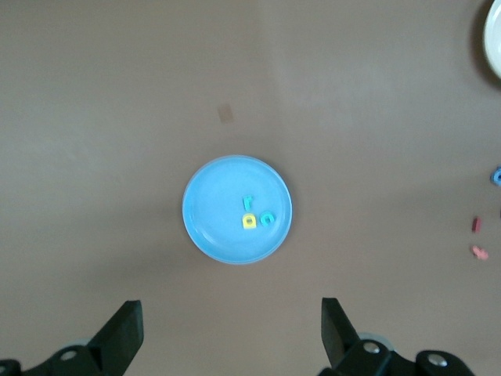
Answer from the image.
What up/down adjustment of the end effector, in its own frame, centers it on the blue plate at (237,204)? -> up 0.4 cm
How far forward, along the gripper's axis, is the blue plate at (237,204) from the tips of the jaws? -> 40.2 cm
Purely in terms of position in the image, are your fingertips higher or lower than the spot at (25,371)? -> higher
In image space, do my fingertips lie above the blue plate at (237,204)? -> no
